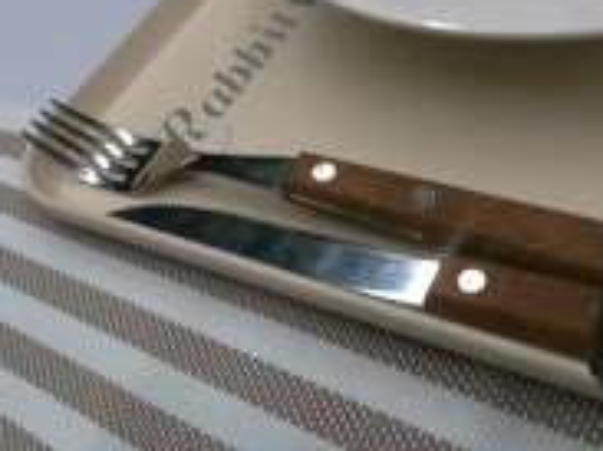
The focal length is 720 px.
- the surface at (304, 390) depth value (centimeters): 16.8
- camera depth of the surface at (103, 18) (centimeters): 31.7
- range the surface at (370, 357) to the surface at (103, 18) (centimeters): 21.9
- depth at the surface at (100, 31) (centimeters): 31.0
